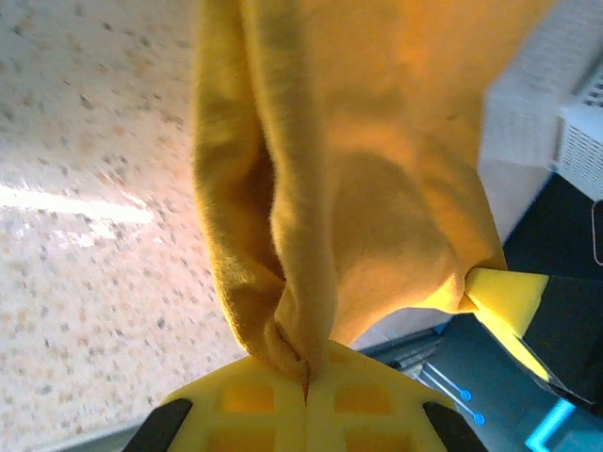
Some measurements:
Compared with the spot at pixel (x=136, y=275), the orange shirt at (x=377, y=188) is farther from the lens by 26 millimetres.
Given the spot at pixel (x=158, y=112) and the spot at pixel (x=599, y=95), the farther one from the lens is the spot at pixel (x=599, y=95).
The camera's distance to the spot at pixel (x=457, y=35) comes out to 185 millimetres.
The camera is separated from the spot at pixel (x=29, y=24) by 86 millimetres.
